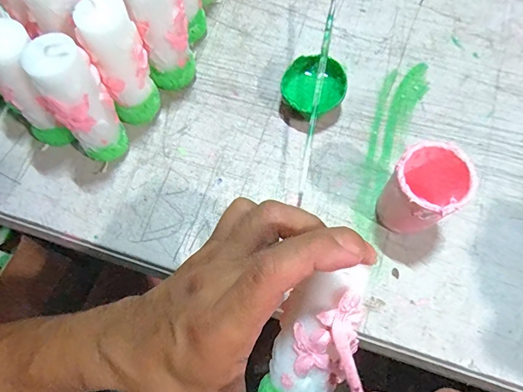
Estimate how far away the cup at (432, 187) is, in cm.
28.5
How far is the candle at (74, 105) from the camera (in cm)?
30.2
